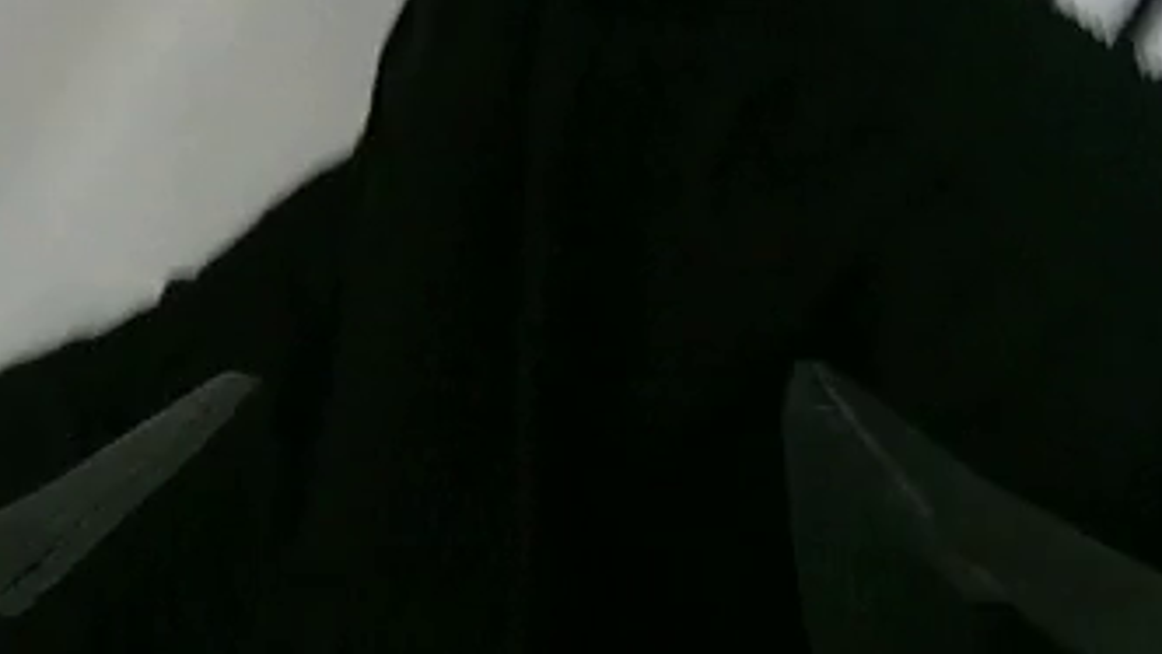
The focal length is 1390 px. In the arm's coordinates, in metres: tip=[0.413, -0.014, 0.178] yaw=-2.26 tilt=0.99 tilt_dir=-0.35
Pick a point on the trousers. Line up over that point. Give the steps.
Trousers: pixel (747, 176)
Spot straight below the gripper: (853, 340)
Error right in the picture ≈ -0.019 m
Error up in the picture ≈ 0.031 m
Picture right, in the arm's axes = (cos(yaw), sin(yaw)) = (cos(-2.26), sin(-2.26)) = (-0.636, -0.772)
Picture up, in the arm's axes = (-sin(yaw), cos(yaw)) = (0.772, -0.636)
Move = error right × picture right + error up × picture up = -0.019 × (-0.636, -0.772) + 0.031 × (0.772, -0.636) = (0.036, -0.005) m
New position = tip + move = (0.413, -0.014) + (0.036, -0.005) = (0.449, -0.019) m
Length of the move = √(0.036² + (-0.005)²) = 0.036 m
Already lined up (within 0.02 m)? 0.036 ≥ 0.02, so no
